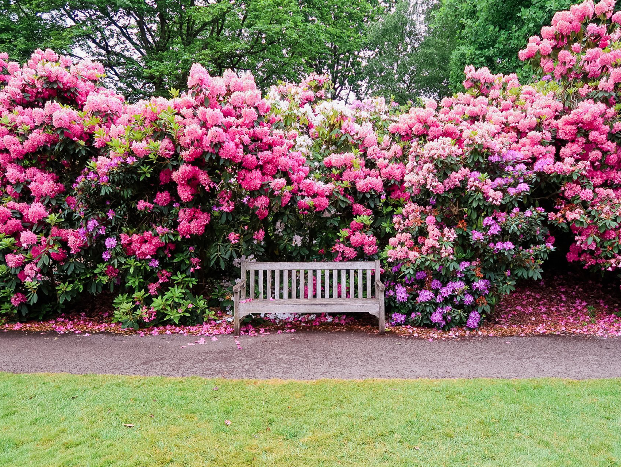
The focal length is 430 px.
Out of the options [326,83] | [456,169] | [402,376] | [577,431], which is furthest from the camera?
[326,83]

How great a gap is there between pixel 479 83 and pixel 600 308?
157 inches

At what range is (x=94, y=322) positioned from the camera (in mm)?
5750

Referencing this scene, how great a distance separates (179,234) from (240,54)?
12.6m

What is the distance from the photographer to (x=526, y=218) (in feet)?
16.3

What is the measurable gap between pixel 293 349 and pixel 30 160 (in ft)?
14.0

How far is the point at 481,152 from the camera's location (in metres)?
5.19

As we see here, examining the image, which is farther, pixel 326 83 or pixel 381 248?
pixel 326 83

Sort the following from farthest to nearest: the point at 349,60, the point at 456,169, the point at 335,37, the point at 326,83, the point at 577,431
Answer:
the point at 349,60 > the point at 335,37 > the point at 326,83 > the point at 456,169 > the point at 577,431

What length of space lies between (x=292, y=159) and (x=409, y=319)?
255cm

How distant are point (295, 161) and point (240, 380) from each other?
2.84 metres

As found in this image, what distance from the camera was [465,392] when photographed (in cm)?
339

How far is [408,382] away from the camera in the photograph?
3.58 m

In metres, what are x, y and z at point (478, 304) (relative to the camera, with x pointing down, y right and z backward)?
(0.88, 2.10, -5.33)

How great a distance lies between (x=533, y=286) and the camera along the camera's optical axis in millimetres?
7457

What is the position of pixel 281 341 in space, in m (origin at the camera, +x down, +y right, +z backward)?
(1.23, -0.33, -4.85)

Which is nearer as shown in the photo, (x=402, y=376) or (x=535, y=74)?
(x=402, y=376)

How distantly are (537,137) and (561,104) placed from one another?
0.75 meters

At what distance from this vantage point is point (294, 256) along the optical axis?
607 centimetres

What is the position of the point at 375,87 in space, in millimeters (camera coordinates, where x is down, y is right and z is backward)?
(-7350, 3286, -21344)

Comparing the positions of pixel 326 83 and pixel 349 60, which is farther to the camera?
pixel 349 60

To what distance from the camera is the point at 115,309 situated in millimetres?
6008

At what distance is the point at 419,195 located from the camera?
214 inches
